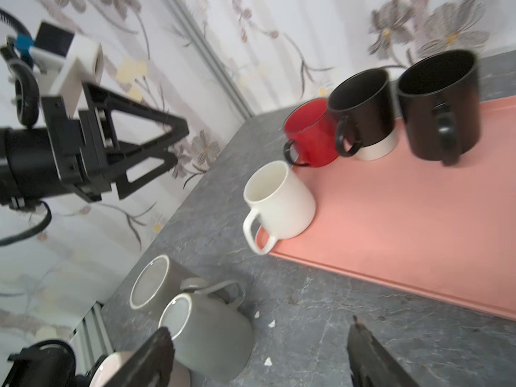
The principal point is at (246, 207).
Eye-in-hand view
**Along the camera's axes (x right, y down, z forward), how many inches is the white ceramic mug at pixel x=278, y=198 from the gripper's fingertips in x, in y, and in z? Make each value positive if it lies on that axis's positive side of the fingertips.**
1.2, -2.3, 9.5

